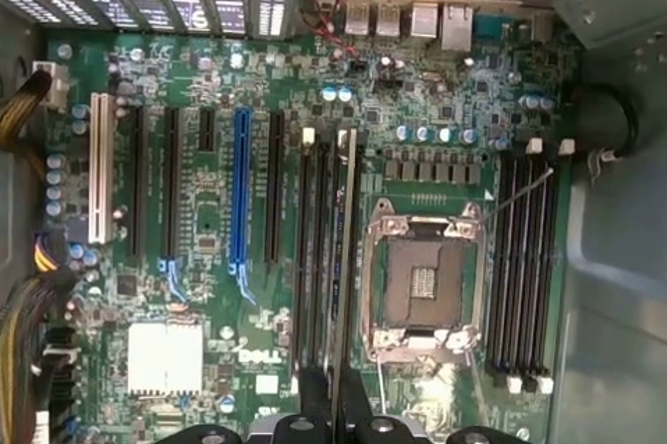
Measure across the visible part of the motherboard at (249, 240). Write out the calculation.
Physical size: about 30.0 cm
Endpoints: (69, 252), (561, 222)
Size in the image = sqrt((561 - 69)^2 + (252 - 222)^2) = 493 px
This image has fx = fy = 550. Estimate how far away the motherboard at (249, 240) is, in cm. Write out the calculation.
Distance from the camera = focal length * physical size / size in the image = 550 * 30.0 / 493 = 33.5 cm
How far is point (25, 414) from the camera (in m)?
0.261
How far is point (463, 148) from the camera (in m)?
0.336
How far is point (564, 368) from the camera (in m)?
0.343
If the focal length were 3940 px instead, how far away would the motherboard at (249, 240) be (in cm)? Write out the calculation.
Distance from the camera = focal length * physical size / size in the image = 3940 * 30.0 / 493 = 239.8 cm
